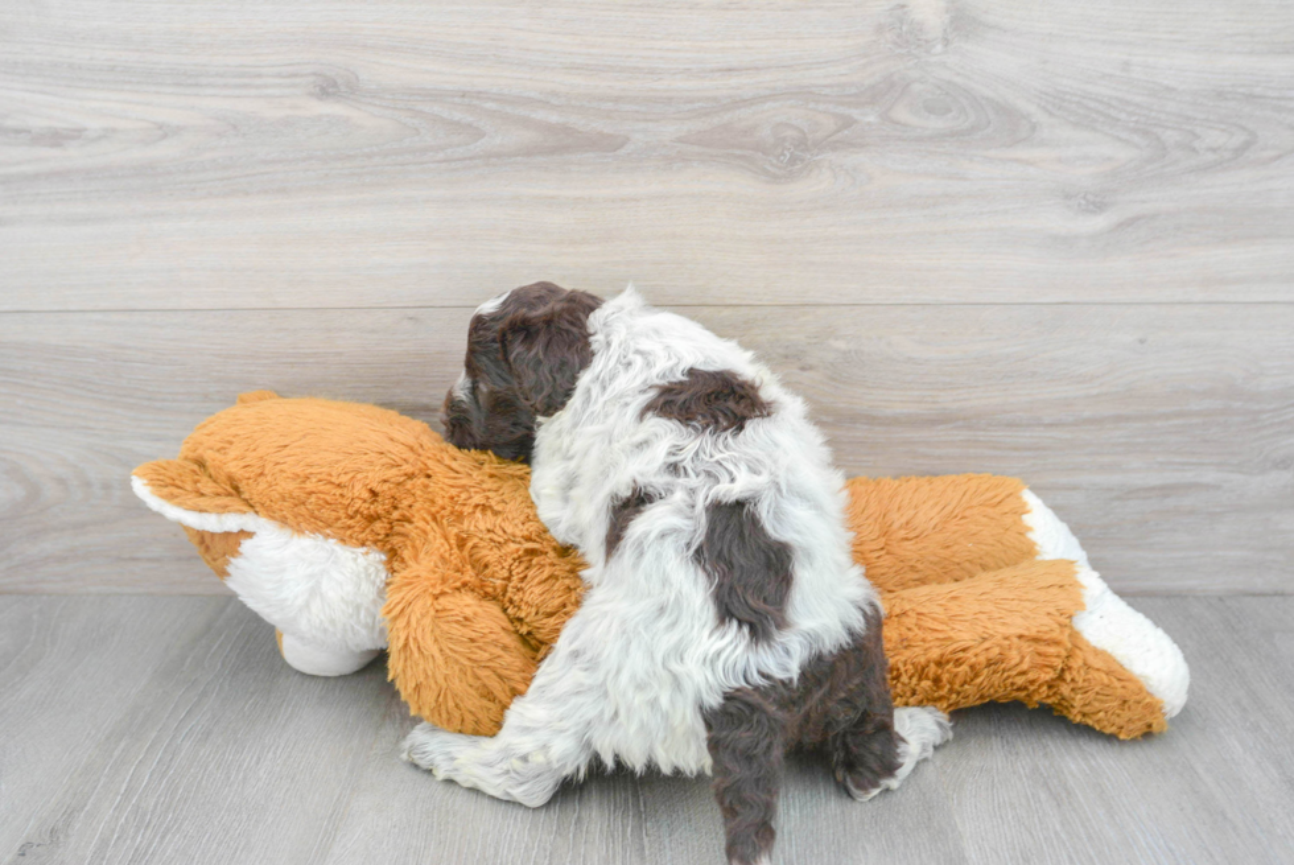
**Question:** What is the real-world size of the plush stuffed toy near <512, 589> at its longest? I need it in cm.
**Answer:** 62.0

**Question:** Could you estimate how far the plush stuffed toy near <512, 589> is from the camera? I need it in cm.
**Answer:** 67.3

